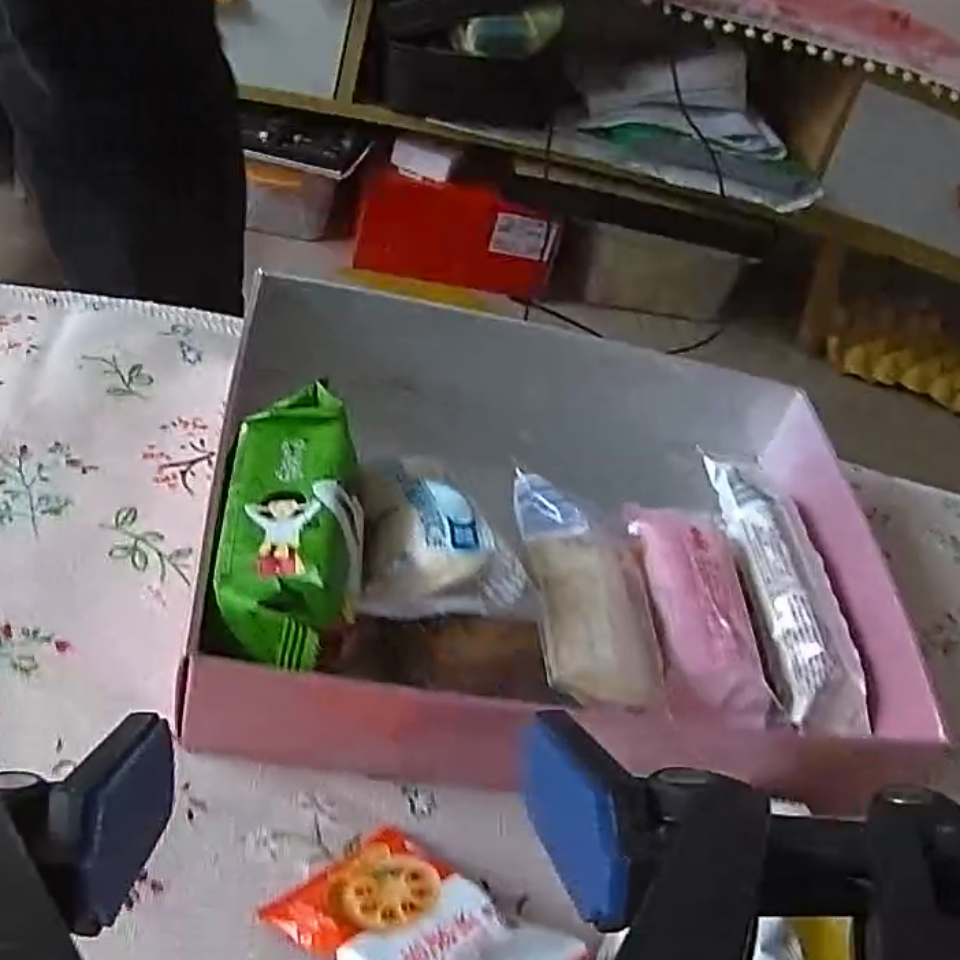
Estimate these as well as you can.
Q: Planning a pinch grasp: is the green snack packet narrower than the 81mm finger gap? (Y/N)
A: Y
